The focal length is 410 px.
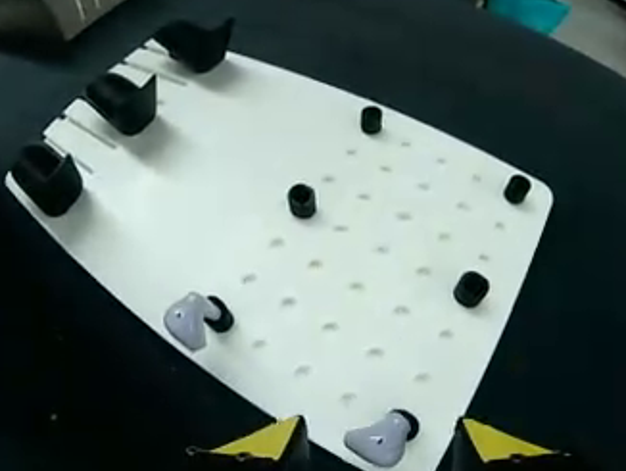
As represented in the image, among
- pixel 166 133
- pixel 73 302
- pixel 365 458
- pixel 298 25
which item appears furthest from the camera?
pixel 298 25

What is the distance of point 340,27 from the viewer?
10.84 inches

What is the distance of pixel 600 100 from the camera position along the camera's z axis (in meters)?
0.231

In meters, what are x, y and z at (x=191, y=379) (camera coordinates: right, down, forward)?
(-0.052, 0.058, 0.155)

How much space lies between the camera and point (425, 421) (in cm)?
13.2

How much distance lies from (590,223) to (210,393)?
0.203 m

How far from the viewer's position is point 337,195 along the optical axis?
0.185m

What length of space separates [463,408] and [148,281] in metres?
0.142

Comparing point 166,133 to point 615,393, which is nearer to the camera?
point 615,393

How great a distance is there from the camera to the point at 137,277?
17.2 cm

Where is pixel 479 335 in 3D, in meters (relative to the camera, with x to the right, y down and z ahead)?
(0.065, 0.039, 0.147)

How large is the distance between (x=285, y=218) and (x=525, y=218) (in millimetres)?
112

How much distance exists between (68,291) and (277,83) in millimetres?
162

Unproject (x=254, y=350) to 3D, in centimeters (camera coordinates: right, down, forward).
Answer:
(-2.4, 4.4, 15.2)

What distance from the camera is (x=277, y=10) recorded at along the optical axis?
29.7cm

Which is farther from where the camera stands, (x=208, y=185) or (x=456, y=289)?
(x=208, y=185)

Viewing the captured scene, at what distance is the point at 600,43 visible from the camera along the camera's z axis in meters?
1.608

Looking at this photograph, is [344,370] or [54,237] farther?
[54,237]

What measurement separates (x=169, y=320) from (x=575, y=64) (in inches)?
12.91

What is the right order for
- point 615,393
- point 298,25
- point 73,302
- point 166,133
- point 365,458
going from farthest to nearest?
point 298,25
point 166,133
point 73,302
point 615,393
point 365,458

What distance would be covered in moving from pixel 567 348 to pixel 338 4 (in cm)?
29.9

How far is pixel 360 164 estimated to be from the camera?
19.3 centimetres

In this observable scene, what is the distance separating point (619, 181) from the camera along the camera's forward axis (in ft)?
0.631
